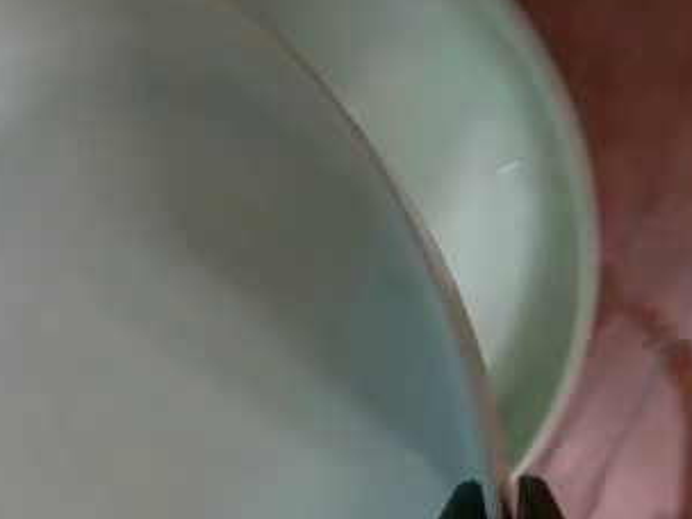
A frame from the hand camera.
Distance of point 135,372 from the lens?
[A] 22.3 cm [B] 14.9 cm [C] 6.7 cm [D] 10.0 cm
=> B
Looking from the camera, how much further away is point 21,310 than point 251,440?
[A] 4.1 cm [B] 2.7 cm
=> B
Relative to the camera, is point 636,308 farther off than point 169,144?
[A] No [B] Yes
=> B
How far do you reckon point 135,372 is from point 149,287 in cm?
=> 1.7 cm
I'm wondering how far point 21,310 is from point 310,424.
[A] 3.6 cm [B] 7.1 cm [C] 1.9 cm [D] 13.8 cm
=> B
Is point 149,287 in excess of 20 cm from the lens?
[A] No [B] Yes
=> A
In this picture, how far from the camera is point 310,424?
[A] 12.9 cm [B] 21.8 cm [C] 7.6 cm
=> A
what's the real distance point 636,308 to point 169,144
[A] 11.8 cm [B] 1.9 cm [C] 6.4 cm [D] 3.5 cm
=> A
